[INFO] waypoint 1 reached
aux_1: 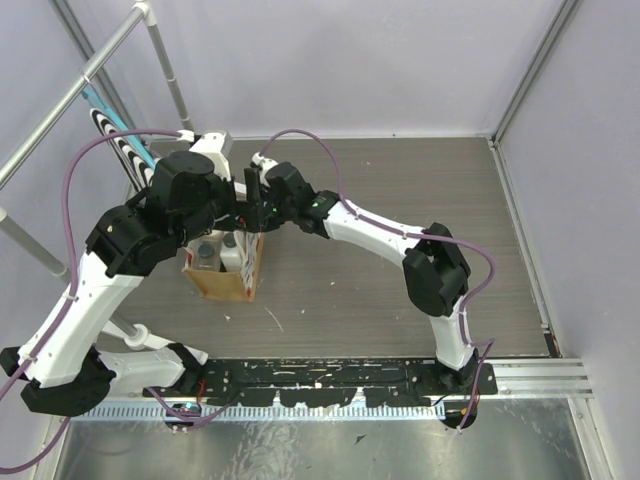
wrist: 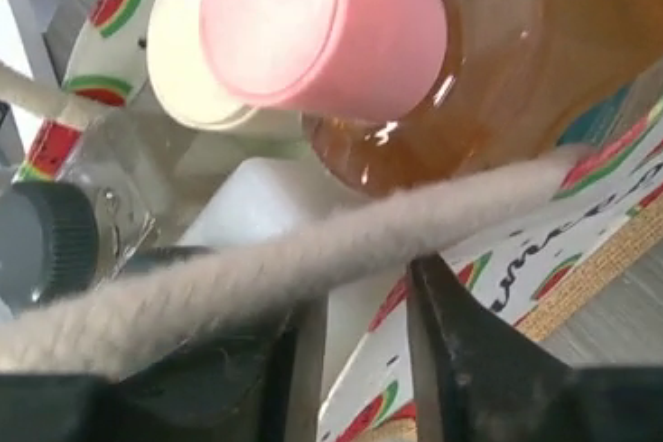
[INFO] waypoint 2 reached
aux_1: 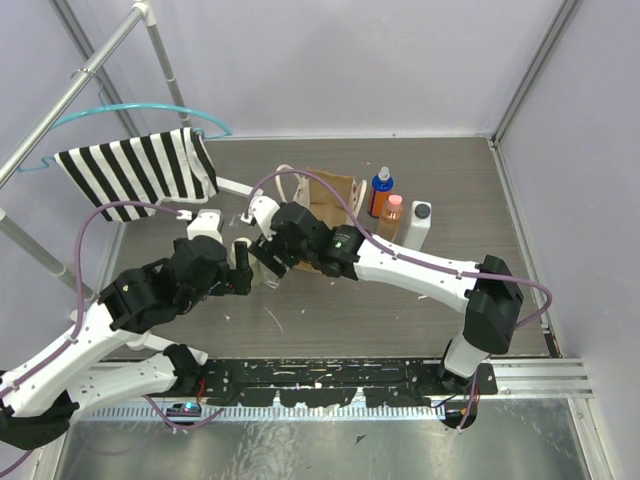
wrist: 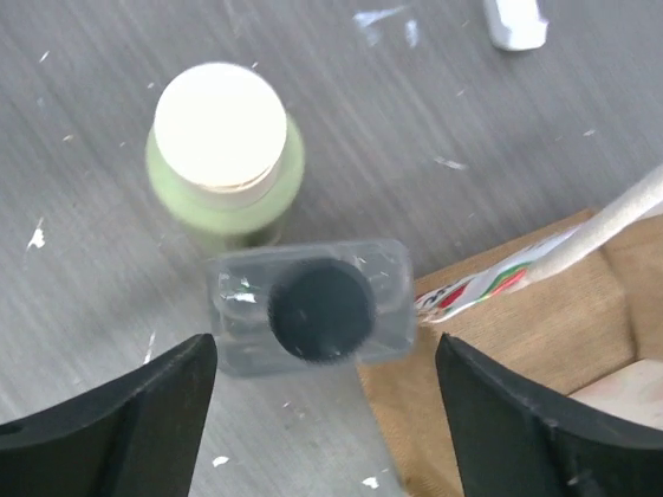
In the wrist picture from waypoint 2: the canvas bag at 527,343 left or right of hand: Right
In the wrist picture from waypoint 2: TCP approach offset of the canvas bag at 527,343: 112 millimeters
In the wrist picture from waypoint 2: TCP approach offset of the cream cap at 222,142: 66 millimeters
